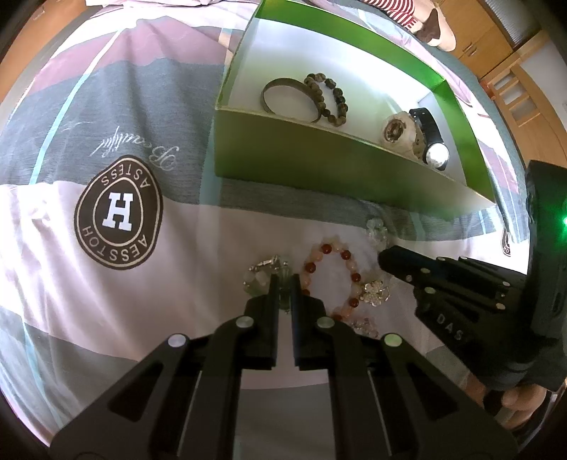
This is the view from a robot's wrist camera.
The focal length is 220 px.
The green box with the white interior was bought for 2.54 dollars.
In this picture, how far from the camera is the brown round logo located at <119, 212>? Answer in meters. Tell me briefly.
0.124 m.
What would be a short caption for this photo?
Gripper reaching for jewelry on a bed
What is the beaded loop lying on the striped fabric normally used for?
Wearing as jewelry
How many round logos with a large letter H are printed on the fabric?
One
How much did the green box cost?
2.54 dollars
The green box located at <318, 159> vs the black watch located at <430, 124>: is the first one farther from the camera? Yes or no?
No
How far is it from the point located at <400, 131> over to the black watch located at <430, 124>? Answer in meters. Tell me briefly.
Approximately 0.044 m.
